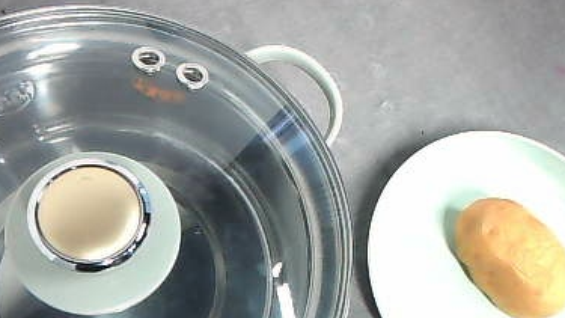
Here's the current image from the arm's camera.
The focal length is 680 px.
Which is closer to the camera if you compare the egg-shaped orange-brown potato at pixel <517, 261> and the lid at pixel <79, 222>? the lid
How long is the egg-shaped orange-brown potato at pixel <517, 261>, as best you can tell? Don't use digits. nine centimetres
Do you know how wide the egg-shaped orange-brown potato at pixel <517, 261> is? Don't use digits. six centimetres
